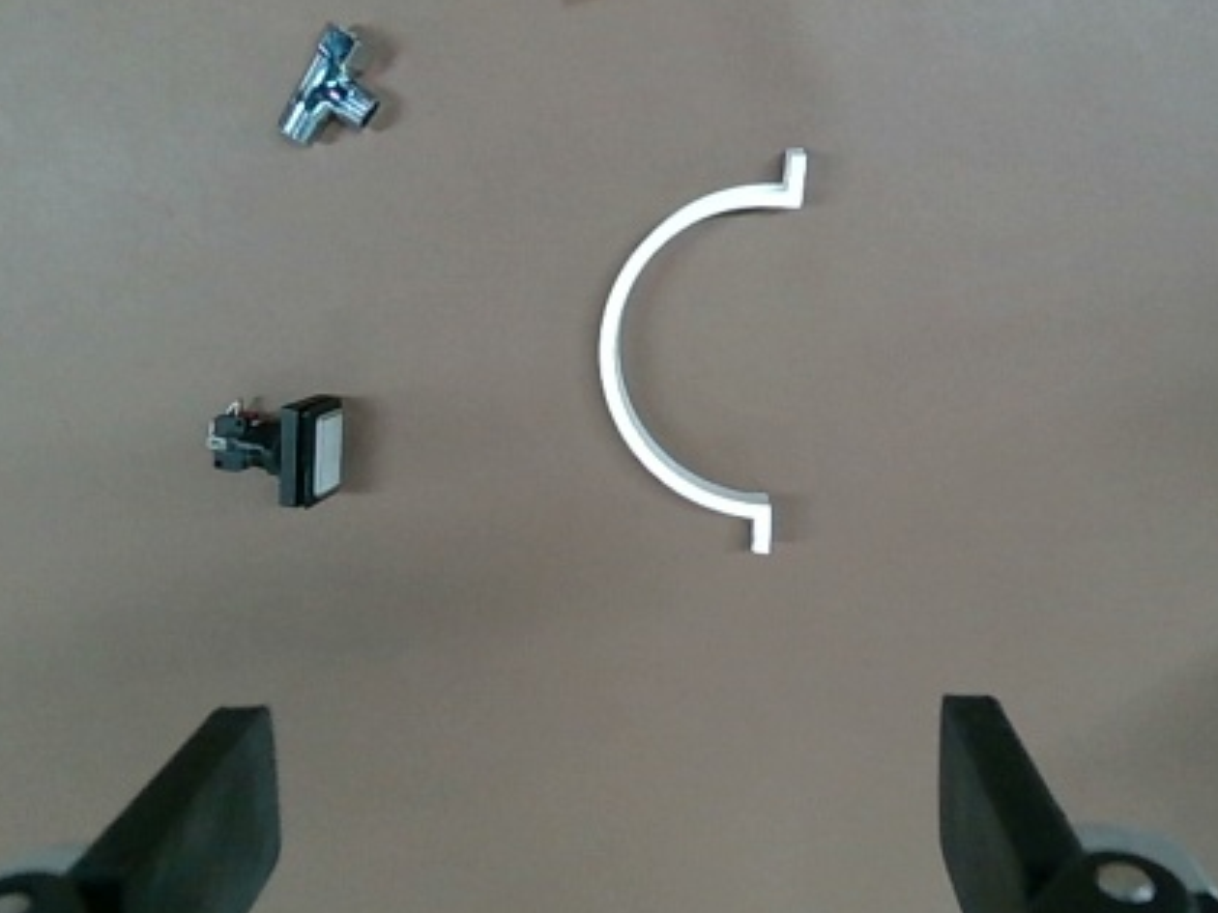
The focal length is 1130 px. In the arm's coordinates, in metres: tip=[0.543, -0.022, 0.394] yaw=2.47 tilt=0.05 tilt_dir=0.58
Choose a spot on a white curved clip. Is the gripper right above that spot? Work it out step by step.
White curved clip: pixel (749, 505)
Spot straight below the gripper: (676, 317)
Gap right in the image ≈ 0.034 m
Gap up in the image ≈ -0.091 m
Image right, in the arm's axes = (cos(yaw), sin(yaw)) = (cos(2.47), sin(2.47)) = (-0.783, 0.622)
Image up, in the arm's axes = (-sin(yaw), cos(yaw)) = (-0.622, -0.783)
Move = gap right * image right + gap up * image up = 0.034 * (-0.783, 0.622) + (-0.091) * (-0.622, -0.783) = (0.030, 0.092) m
Goal = tip + move = (0.543, -0.022) + (0.030, 0.092) = (0.573, 0.070) m
Distance to move = sqrt(0.030^2 + 0.092^2) = 0.097 m
Lined up (within 0.02 m)? 0.097 >= 0.02, so no
